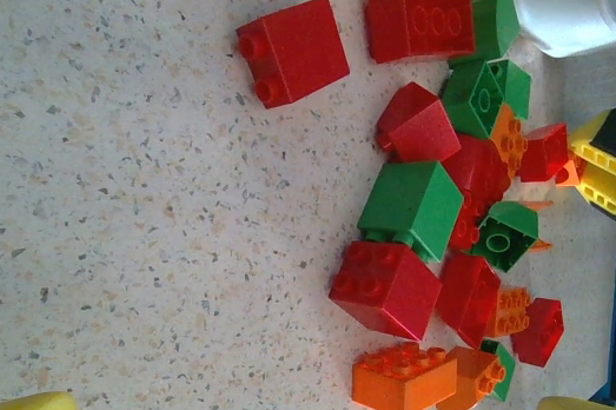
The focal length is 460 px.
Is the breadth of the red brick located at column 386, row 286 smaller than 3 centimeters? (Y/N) N
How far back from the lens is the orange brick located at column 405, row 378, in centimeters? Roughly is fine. about 21 centimeters
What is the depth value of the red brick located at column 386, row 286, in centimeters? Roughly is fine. about 20 centimeters
